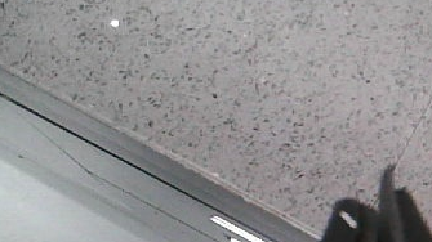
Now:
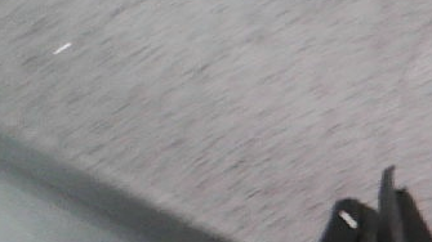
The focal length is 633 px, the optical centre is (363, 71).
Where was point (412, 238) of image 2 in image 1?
on the gripper
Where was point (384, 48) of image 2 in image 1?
[430, 36]
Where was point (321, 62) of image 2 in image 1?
[366, 48]
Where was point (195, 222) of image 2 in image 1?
[241, 203]
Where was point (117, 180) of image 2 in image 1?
[166, 159]
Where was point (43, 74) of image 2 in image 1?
[92, 49]
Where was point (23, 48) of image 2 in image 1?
[73, 23]
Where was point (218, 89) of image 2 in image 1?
[264, 72]
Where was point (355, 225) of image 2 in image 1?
on the gripper
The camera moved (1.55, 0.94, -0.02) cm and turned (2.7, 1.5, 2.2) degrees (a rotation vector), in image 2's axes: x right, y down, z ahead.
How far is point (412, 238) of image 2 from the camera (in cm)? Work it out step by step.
In image 1: it moves with the camera, so can't triangulate
Depth: about 9.5 cm
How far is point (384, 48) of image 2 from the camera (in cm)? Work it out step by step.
In image 1: (430, 36)
Lens distortion: small
Corrected for the turn = (430, 36) rotated by (-2.7, -1.5, -2.2) degrees = (412, 64)
Disparity in x = 412 - 384 = 28 px
Pixels from centre = 412 - 363 = 49 px
Depth = (focal length * move right - pixels from centre * move ahead) / disparity = (633 * 1.55 - 49 * (-0.02)) / 28 = (981.15 - (-0.98)) / 28 = 982.13 / 28 = 35.1 cm
